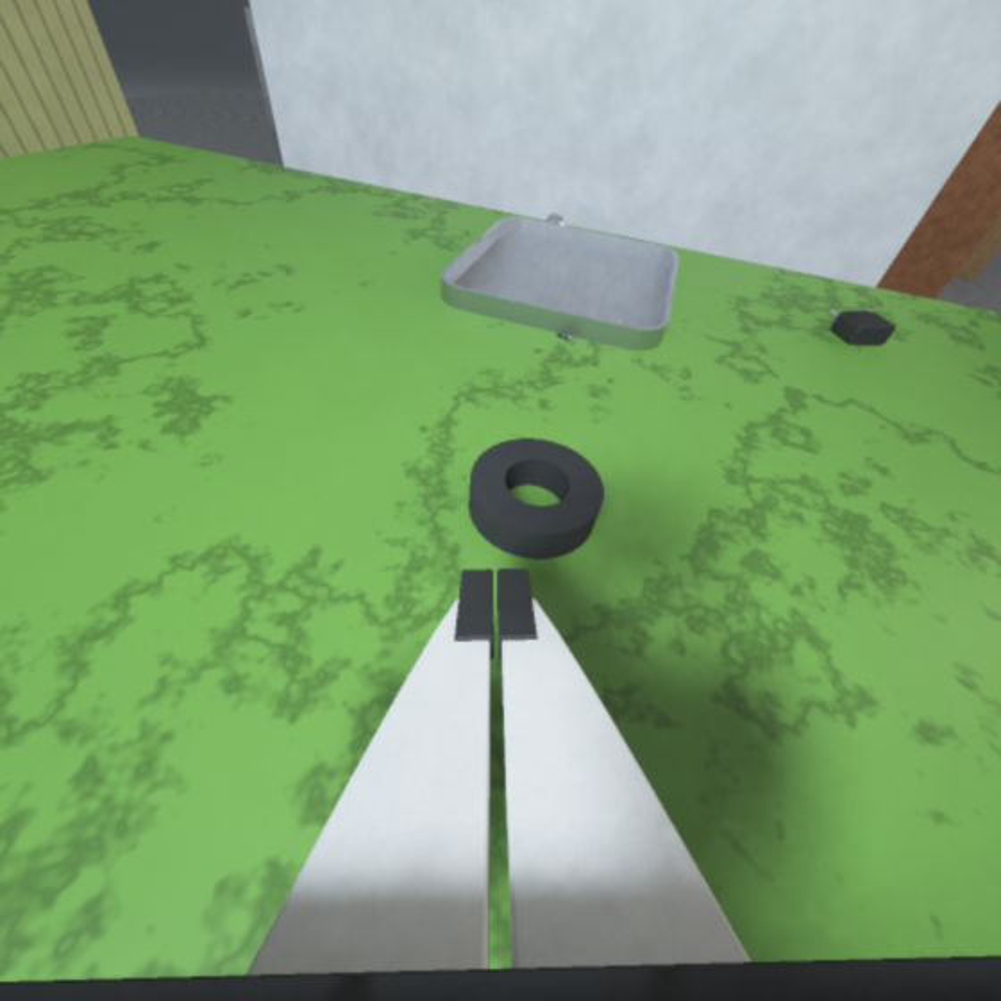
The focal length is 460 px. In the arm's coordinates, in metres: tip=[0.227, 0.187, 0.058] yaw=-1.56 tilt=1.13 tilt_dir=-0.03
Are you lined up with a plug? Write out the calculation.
Plug: pixel (862, 328)
Where the gripper would land if it went straight down: (484, 651)
Gap right in the image ≈ 0.317 m
Gap up in the image ≈ 0.286 m
Image right, in the arm's axes = (cos(yaw), sin(yaw)) = (cos(-1.56), sin(-1.56)) = (0.011, -1.000)
Image up, in the arm's axes = (-sin(yaw), cos(yaw)) = (1.000, 0.011)
Move = gap right × image right + gap up × image up = 0.317 × (0.011, -1.000) + 0.286 × (1.000, 0.011) = (0.289, -0.314) m
Goal = tip + move = (0.227, 0.187) + (0.289, -0.314) = (0.516, -0.127) m
Length of the move = √(0.289² + (-0.314)²) = 0.427 m
Lined up (within 0.02 m)? 0.427 ≥ 0.02, so no
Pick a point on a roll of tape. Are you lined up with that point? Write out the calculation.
Roll of tape: pixel (531, 522)
Where the gripper would land if it went straight down: (484, 651)
Gap right in the image ≈ 0.020 m
Gap up in the image ≈ 0.052 m
Image right, in the arm's axes = (cos(yaw), sin(yaw)) = (cos(-1.56), sin(-1.56)) = (0.011, -1.000)
Image up, in the arm's axes = (-sin(yaw), cos(yaw)) = (1.000, 0.011)
Move = gap right × image right + gap up × image up = 0.020 × (0.011, -1.000) + 0.052 × (1.000, 0.011) = (0.052, -0.019) m
Goal = tip + move = (0.227, 0.187) + (0.052, -0.019) = (0.279, 0.168) m
Length of the move = √(0.052² + (-0.019)²) = 0.055 m
Lined up (within 0.02 m)? 0.055 ≥ 0.02, so no
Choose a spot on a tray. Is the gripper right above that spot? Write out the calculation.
Tray: pixel (567, 283)
Where the gripper would land if it went straight down: (484, 651)
Gap right in the image ≈ 0.076 m
Gap up in the image ≈ 0.362 m
Image right, in the arm's axes = (cos(yaw), sin(yaw)) = (cos(-1.56), sin(-1.56)) = (0.011, -1.000)
Image up, in the arm's axes = (-sin(yaw), cos(yaw)) = (1.000, 0.011)
Move = gap right × image right + gap up × image up = 0.076 × (0.011, -1.000) + 0.362 × (1.000, 0.011) = (0.363, -0.072) m
Goal = tip + move = (0.227, 0.187) + (0.363, -0.072) = (0.590, 0.115) m
Length of the move = √(0.363² + (-0.072)²) = 0.370 m
Lined up (within 0.02 m)? 0.370 ≥ 0.02, so no
